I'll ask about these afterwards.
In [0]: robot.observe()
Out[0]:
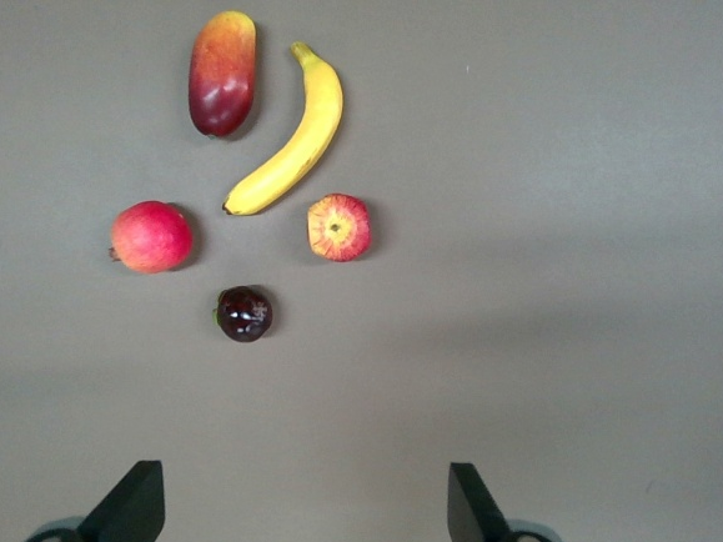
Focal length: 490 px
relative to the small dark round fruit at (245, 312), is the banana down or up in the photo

up

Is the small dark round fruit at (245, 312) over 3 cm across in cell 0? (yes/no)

yes

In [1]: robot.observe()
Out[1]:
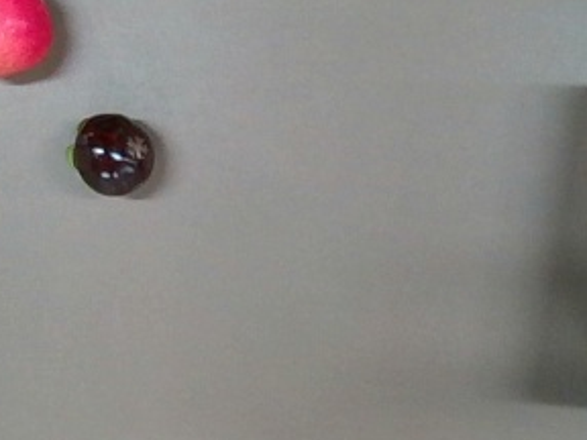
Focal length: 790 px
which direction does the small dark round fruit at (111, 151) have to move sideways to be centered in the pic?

right

